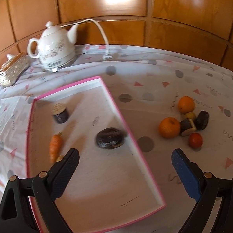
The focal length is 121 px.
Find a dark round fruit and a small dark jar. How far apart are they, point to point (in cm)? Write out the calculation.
Dark round fruit: pixel (109, 138), depth ≈ 17.5 cm
Small dark jar: pixel (60, 113), depth ≈ 21.2 cm
Difference in the image plane ≈ 11.2 cm
Depth difference = 21.2 - 17.5 = 3.7 cm
Straight-line distance = sqrt(difference in the image plane^2 + depth difference^2) = sqrt(11.2^2 + 3.7^2) = 11.8 cm
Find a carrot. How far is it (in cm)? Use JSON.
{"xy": [55, 146], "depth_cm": 18.0}
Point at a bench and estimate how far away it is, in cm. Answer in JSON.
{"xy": [165, 88], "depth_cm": 31.6}
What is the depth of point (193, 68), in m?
0.353
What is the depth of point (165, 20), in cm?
34.2
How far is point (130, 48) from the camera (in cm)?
43.5
